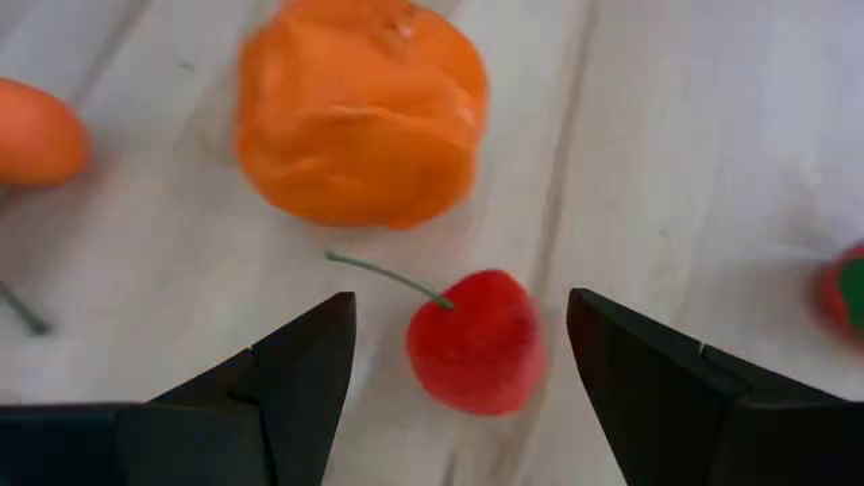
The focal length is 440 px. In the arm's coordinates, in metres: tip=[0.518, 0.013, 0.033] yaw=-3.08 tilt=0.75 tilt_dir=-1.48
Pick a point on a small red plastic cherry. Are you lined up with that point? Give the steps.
Small red plastic cherry: at (475, 342)
Going straight down, the gripper lands at: (470, 321)
Gap right in the picture ≈ 0.001 m
Gap up in the picture ≈ -0.005 m
Picture right, in the arm's axes = (cos(yaw), sin(yaw)) = (cos(-3.08), sin(-3.08)) = (-0.998, -0.062)
Picture up, in the arm's axes = (-sin(yaw), cos(yaw)) = (0.062, -0.998)
Move = gap right × picture right + gap up × picture up = 0.001 × (-0.998, -0.062) + (-0.005) × (0.062, -0.998) = (-0.001, 0.005) m
Target = tip + move = (0.518, 0.013) + (-0.001, 0.005) = (0.517, 0.018) m
Length of the move = √((-0.001)² + 0.005²) = 0.005 m
Lined up (within 0.02 m)? 0.005 < 0.02, so yes
